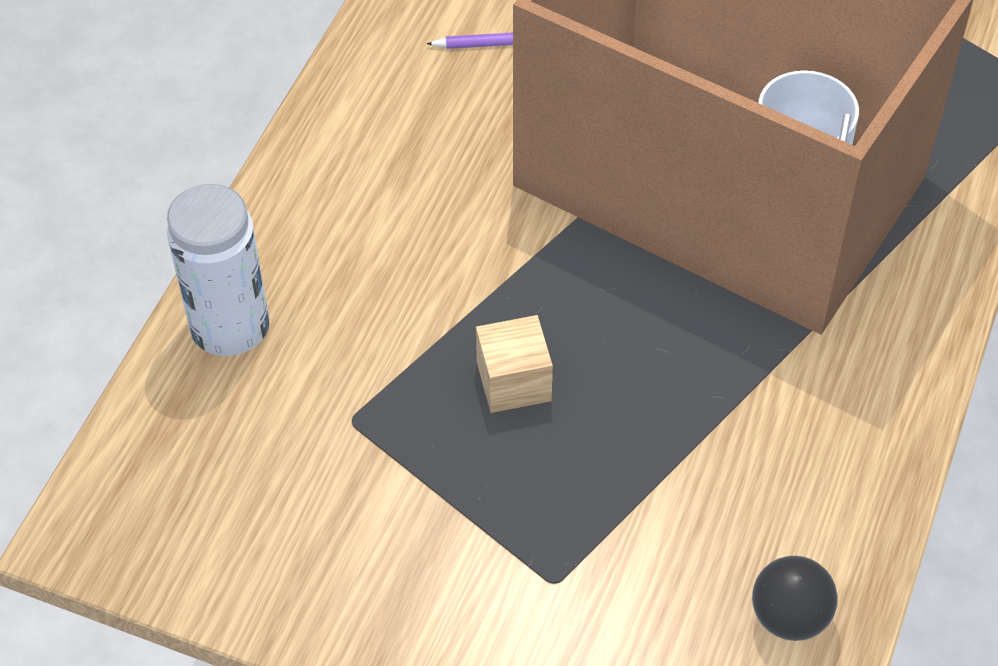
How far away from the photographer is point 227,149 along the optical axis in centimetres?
263.2

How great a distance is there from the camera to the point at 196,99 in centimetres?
268.6

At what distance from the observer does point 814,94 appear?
1616 millimetres

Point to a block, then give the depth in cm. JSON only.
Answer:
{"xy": [514, 363], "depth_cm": 149.2}

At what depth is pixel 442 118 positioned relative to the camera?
67.36 inches

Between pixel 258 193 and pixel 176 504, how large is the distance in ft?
1.03

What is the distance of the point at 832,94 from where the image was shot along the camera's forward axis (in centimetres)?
160.6

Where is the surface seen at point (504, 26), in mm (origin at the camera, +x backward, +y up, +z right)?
(-1777, 286, 5)

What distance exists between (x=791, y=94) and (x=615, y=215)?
182 mm

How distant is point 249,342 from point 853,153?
19.99 inches

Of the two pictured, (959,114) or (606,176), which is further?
(959,114)

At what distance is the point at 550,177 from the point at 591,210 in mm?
45

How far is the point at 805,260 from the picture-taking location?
1.51m

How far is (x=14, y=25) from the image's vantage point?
9.095ft

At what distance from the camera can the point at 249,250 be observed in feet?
4.84

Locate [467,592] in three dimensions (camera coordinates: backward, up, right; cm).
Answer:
(-143.5, -19.5, -2.4)

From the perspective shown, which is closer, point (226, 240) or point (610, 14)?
point (226, 240)
